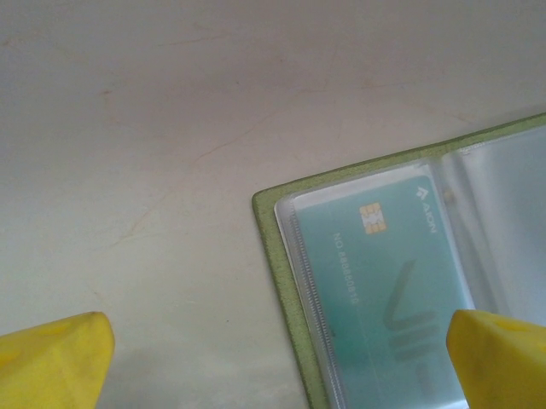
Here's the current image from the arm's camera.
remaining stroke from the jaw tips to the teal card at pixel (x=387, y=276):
0.037 m
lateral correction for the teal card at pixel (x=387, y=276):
Right
